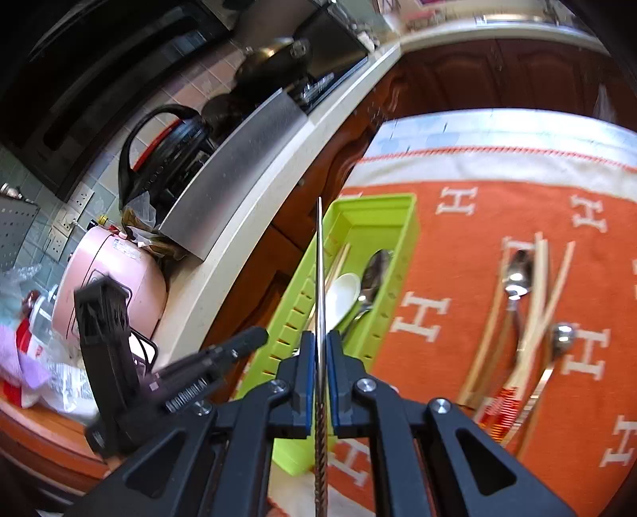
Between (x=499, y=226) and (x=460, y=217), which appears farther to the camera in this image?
(x=460, y=217)

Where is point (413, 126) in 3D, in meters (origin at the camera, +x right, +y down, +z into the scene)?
(0.184, -0.287, 0.385)

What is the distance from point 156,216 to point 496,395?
553mm

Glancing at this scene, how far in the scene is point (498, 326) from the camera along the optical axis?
16.5 centimetres

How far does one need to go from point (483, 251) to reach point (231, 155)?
1.245 ft

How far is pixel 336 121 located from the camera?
407 mm

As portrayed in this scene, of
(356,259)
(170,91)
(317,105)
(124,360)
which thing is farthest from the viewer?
(170,91)

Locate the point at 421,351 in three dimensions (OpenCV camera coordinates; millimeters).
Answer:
(93, 71, 200)

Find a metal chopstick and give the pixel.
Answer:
(319, 255)

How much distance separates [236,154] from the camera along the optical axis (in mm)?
350

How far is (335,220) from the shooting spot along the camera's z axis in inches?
12.42

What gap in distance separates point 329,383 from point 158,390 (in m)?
0.120

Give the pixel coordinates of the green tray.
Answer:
[395, 291]

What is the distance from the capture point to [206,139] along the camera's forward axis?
0.419 m

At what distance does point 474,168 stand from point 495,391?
0.886 feet

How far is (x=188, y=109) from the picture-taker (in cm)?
38.3

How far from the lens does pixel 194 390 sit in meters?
0.124

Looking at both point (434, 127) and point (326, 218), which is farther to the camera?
point (434, 127)

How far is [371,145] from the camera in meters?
0.430
